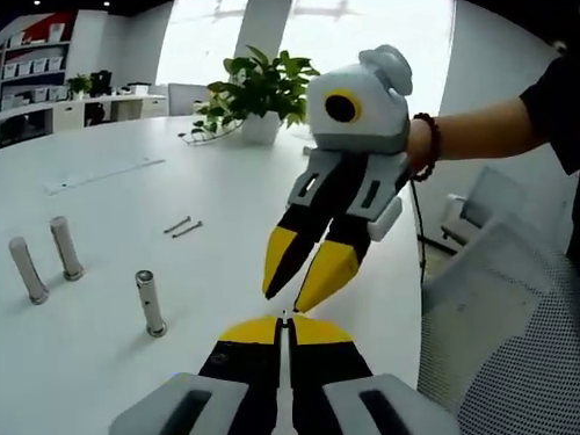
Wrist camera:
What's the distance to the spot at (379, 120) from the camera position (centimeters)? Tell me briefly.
The camera is 15.2 cm from the spot at (379, 120).
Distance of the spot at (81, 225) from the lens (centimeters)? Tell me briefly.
24.3 cm, roughly.
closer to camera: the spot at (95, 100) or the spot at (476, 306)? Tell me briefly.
The spot at (476, 306) is closest.
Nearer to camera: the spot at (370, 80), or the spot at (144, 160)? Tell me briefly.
It's the spot at (370, 80).
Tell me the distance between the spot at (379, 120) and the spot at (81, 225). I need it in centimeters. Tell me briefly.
About 36.3 cm apart.
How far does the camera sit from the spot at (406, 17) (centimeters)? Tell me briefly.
Looks like 163.8 cm.
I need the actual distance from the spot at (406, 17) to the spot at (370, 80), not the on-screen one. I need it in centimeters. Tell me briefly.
approx 266.9 cm
